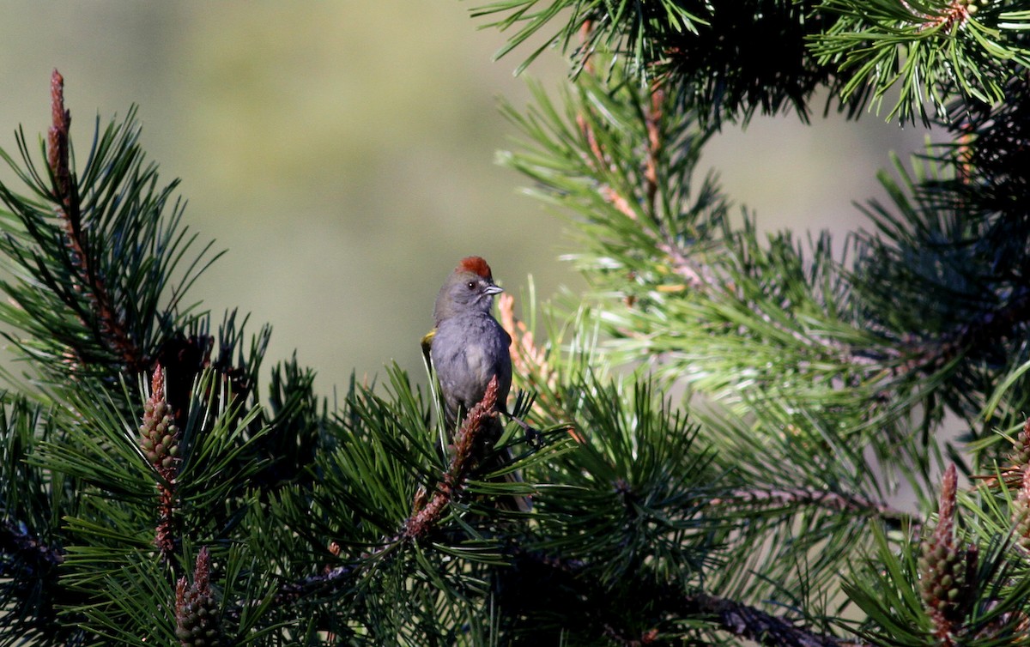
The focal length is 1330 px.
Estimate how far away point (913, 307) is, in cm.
97.5
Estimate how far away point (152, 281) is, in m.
0.781
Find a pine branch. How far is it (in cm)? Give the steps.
Location: (78, 234)
Opposite edges: (53, 71), (130, 370)
Apparent size = sqrt((130 - 53)^2 + (370 - 71)^2) = 309 px
Real size: about 17.5 cm
Distance = focal length * real size / apparent size = 1330 * 17.5 / 309 = 75.3 cm
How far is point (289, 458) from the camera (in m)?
0.814
